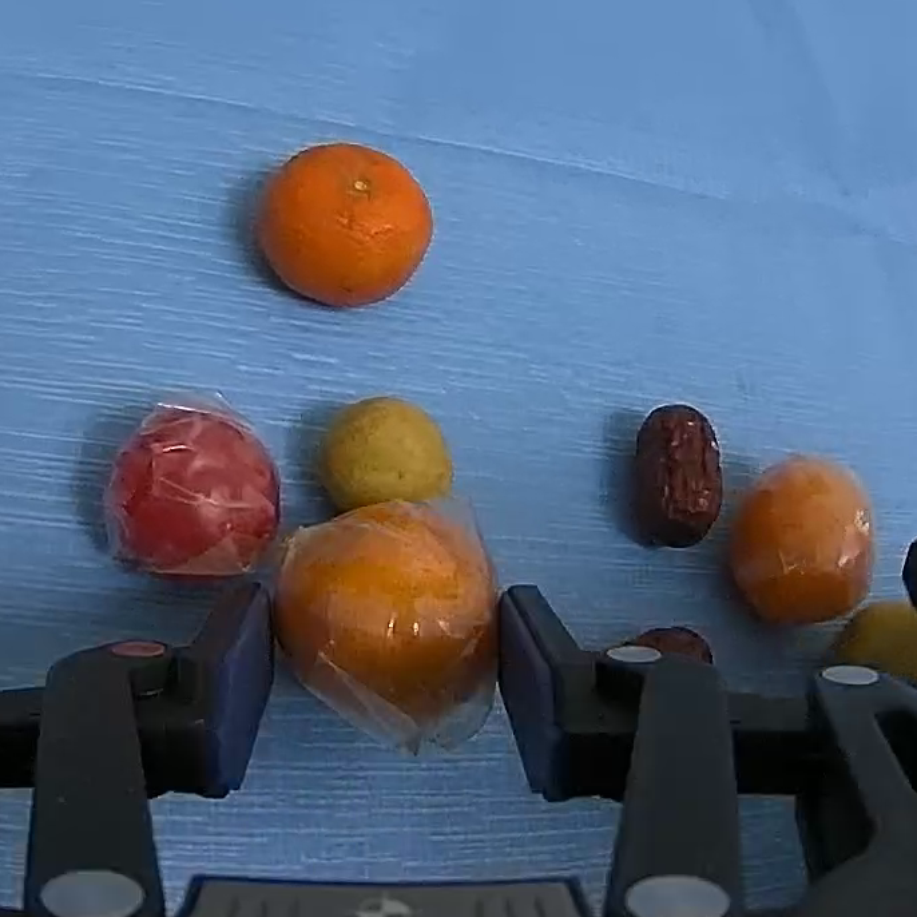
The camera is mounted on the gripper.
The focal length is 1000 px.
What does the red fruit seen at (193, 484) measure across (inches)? 1.2 inches
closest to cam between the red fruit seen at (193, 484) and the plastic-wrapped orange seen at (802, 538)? The red fruit
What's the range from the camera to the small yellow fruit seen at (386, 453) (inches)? 7.5 inches
